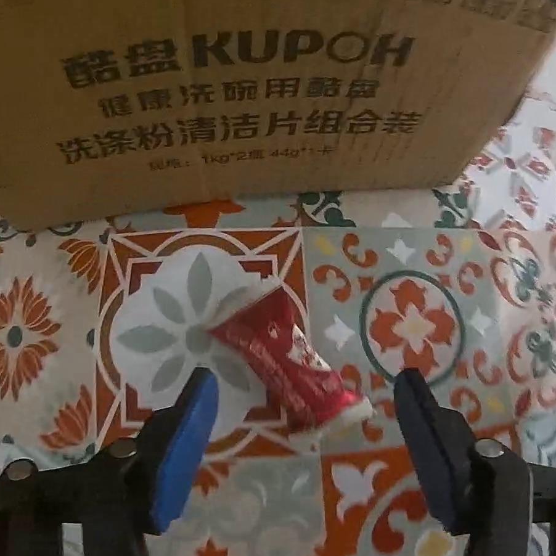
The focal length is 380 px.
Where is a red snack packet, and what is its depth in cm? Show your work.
Pixel: (264, 331)
Edges: (242, 305), (343, 426)
Apparent size = √((343 - 242)² + (426 - 305)²) = 158 px
Real size ≈ 6.0 cm
Distance = focal length · real size / apparent size = 380 · 6.0 / 158 = 14.4 cm
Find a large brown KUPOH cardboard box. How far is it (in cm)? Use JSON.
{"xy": [119, 36], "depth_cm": 7.7}
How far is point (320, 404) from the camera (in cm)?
13.0
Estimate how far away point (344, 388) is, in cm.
13.6
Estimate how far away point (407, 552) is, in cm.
12.5
